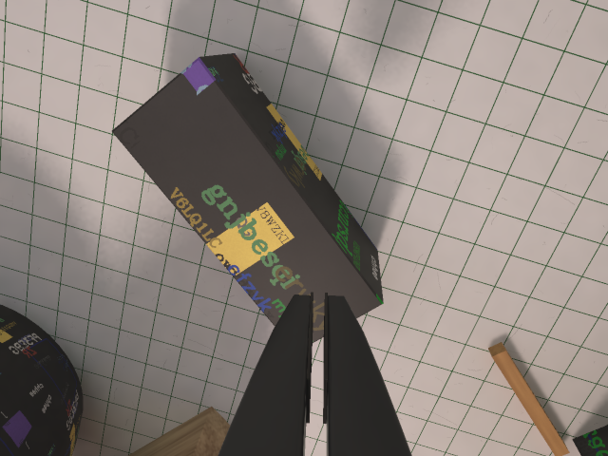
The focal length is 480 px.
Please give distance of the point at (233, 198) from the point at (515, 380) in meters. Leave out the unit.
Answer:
0.20
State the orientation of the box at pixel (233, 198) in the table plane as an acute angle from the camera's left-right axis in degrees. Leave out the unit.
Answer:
54
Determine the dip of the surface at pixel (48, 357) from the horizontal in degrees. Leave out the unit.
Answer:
72
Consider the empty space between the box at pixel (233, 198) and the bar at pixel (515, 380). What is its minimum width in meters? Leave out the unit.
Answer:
0.09
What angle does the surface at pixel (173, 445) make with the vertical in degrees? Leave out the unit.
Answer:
0
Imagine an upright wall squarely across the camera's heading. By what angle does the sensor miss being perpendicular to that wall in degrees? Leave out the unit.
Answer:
22
